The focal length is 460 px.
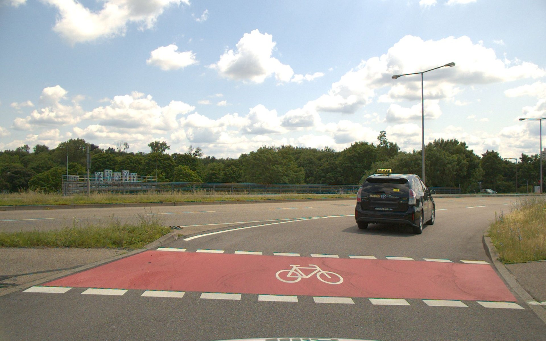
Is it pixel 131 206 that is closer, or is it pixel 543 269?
pixel 543 269

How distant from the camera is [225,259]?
790 cm

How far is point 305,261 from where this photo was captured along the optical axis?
798cm

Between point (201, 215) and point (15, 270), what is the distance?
9580 mm

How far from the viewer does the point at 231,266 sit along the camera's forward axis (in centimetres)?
740

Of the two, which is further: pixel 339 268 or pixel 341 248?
pixel 341 248

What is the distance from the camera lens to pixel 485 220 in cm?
1666

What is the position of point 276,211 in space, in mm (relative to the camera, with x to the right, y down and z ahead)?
(-23, 1666, 18243)

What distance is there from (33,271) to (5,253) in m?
1.40

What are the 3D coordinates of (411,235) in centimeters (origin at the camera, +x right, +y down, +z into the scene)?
(351, 168, 1202)

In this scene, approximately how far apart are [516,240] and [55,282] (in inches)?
337

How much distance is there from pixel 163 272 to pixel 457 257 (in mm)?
5677

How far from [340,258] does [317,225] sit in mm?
5143

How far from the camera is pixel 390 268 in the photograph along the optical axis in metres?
7.67

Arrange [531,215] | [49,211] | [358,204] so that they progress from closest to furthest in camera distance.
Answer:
1. [358,204]
2. [531,215]
3. [49,211]

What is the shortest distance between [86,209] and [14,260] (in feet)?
34.1

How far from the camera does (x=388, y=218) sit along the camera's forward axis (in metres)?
11.9

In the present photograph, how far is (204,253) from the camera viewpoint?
8.42m

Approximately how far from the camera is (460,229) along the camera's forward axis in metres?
13.8

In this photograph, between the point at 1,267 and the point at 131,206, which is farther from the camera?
the point at 131,206

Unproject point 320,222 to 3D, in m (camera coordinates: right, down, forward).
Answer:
(1.36, 1.64, 14.38)

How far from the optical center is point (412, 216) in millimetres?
11688

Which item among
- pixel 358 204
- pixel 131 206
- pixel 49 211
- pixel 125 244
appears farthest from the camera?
pixel 131 206
